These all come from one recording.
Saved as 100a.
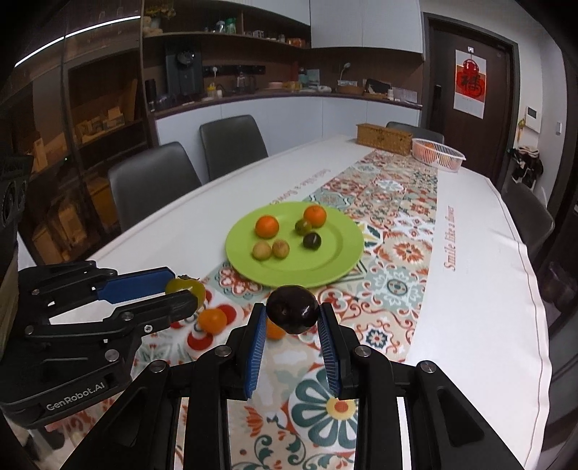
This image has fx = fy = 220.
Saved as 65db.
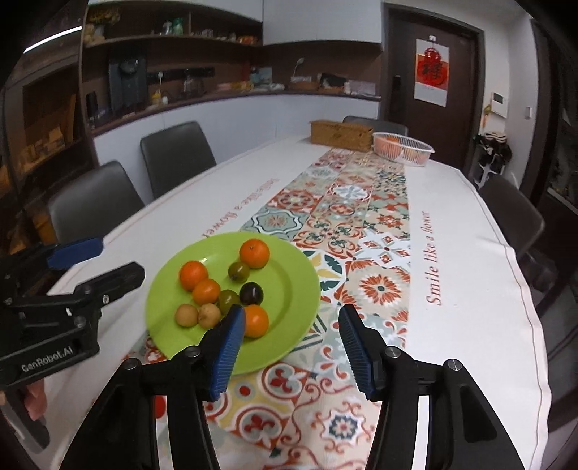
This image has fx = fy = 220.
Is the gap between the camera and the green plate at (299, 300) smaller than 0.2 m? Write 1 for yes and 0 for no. 0
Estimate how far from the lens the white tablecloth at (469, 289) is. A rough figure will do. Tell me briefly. 0.26 m from the camera.
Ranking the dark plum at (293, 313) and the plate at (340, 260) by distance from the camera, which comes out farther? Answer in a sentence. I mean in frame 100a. The plate is the more distant one.
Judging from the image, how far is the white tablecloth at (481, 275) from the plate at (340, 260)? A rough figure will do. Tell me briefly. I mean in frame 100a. Close to 0.27 m.
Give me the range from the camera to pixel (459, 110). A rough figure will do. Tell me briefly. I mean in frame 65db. About 1.36 m from the camera.
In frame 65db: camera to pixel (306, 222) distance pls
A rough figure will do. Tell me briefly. Somewhere near 0.40 m.
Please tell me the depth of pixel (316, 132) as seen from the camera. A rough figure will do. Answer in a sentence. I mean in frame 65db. That's 0.85 m.
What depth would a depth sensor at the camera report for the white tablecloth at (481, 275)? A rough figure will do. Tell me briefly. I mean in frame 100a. About 0.29 m from the camera.
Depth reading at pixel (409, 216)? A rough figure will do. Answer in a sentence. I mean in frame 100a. Its depth is about 0.43 m.
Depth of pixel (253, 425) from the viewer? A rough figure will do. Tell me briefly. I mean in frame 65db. 0.15 m.
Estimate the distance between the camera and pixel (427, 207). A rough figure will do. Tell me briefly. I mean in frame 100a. Approximately 0.47 m.
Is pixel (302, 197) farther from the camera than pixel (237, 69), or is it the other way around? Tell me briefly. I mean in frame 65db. Pixel (237, 69), I'd say.
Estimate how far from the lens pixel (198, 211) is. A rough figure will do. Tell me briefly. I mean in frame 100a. Maybe 0.47 m.
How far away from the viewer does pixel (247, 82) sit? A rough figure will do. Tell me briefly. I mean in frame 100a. Depth: 1.35 m.
